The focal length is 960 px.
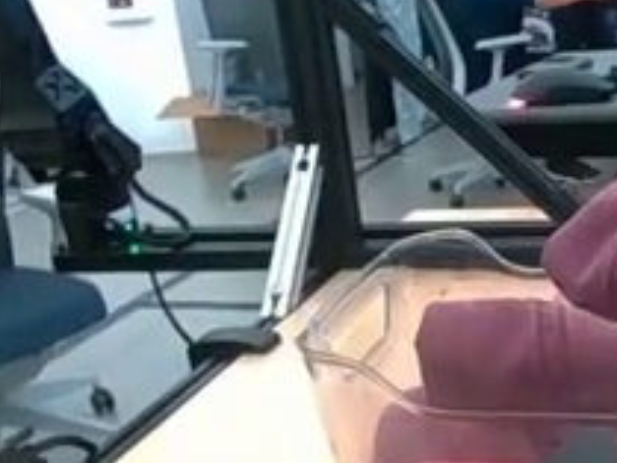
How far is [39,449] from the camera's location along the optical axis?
523 millimetres

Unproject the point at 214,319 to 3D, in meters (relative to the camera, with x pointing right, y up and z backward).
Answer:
(-0.067, -0.068, -0.764)

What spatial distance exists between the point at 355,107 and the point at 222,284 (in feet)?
0.647

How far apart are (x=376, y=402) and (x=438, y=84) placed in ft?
1.321

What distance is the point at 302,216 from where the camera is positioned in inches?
30.82

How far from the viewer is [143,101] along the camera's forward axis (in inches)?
164.85

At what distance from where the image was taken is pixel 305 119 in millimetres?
792

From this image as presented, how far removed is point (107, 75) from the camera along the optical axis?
13.644 ft

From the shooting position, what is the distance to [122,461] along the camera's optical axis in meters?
0.561

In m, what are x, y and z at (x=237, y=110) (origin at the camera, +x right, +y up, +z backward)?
(-0.250, 0.469, -3.968)

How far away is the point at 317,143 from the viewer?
799 mm

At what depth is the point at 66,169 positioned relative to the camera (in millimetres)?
913

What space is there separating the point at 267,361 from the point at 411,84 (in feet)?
0.780

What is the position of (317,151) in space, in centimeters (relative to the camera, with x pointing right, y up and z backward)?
(1.1, 6.4, -79.9)

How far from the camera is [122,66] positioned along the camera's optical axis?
4155 millimetres
